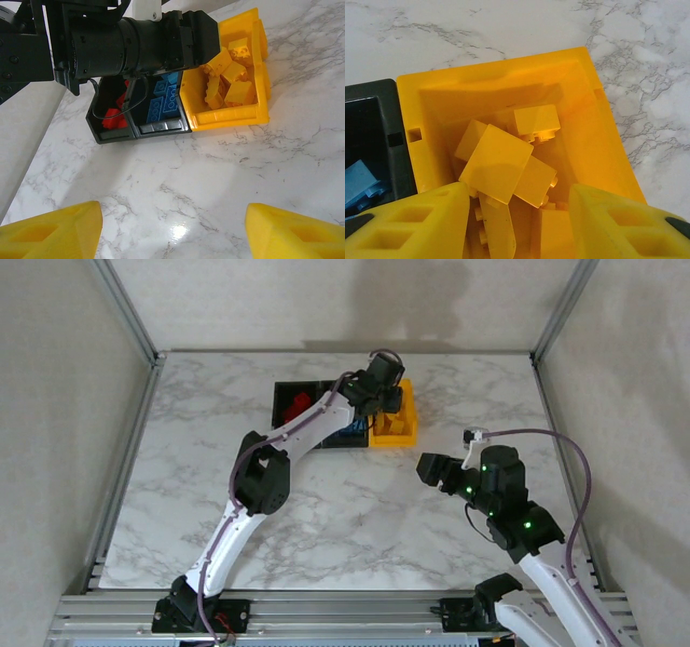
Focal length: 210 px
Which side would I find the black bin near (162,128) on relative to my fingers, left or right?
left
Which side would I find the yellow bin near (232,115) on relative to my fingers, left or right?
right
In this picture, how far from the camera is the yellow bin near (232,115), in millimetres? No need to be exact.
approx. 311 millimeters
I need the approach-axis distance from the fingertips to the black bin near (162,128). In millimetres, please. No need to be exact.
approx. 278 millimeters
